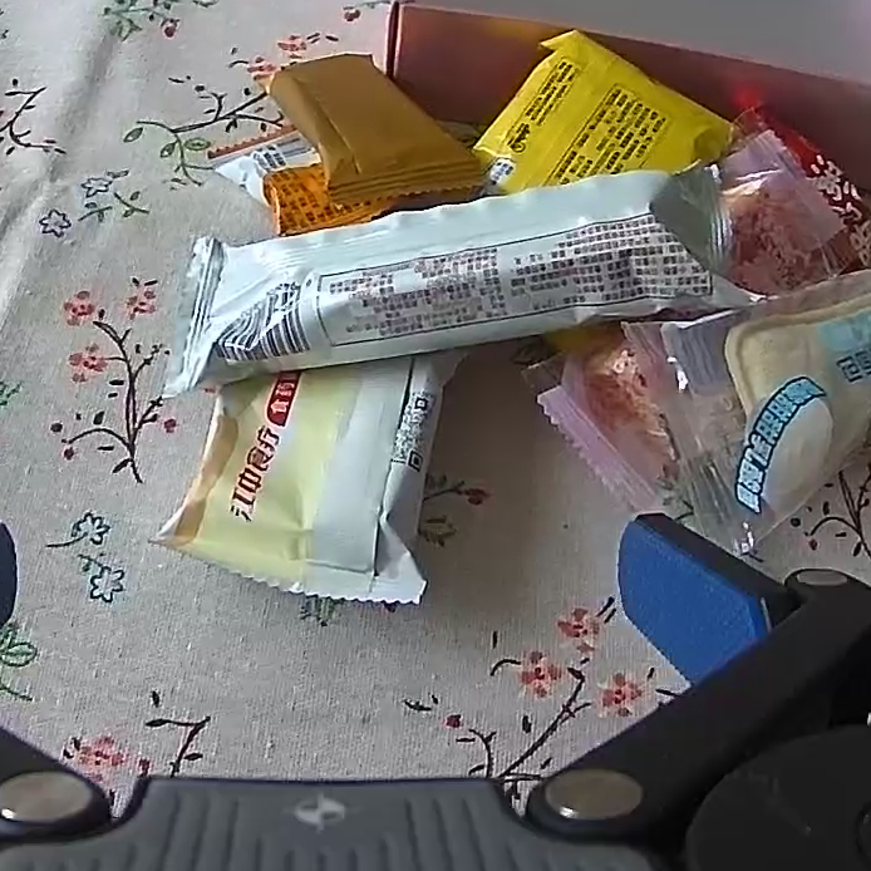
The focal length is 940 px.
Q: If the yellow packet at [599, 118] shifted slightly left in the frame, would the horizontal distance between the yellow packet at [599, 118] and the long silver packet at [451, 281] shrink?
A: Yes.
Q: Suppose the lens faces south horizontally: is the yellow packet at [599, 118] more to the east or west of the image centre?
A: West.
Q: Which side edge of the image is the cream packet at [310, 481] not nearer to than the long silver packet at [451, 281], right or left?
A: Right.
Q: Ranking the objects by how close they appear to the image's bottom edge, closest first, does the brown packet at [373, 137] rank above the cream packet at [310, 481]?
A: No.
